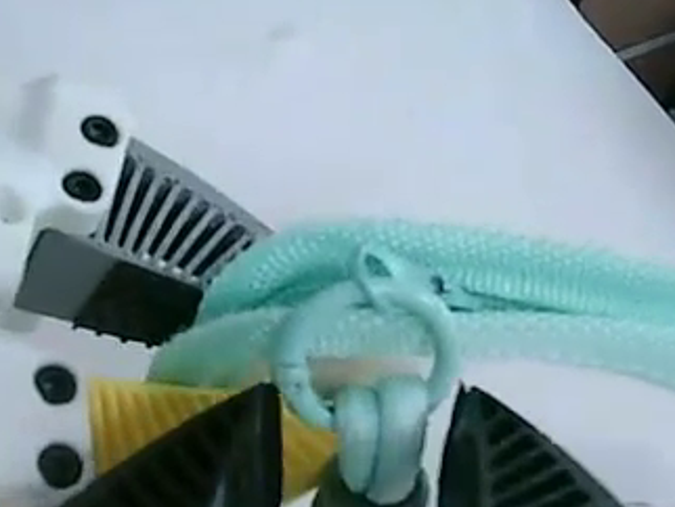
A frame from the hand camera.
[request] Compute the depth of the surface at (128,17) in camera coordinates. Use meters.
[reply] The distance from the camera to the surface at (128,17) is 0.428 meters.
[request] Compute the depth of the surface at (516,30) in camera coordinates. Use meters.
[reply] The distance from the camera to the surface at (516,30) is 0.520 meters.
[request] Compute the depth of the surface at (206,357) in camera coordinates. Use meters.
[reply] The distance from the camera to the surface at (206,357) is 0.153 meters.
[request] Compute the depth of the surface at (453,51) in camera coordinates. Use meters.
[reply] The distance from the camera to the surface at (453,51) is 0.493 meters.
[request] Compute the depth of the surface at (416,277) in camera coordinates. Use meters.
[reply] The distance from the camera to the surface at (416,277) is 0.140 meters.
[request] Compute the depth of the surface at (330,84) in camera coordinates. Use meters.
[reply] The distance from the camera to the surface at (330,84) is 0.448 meters.
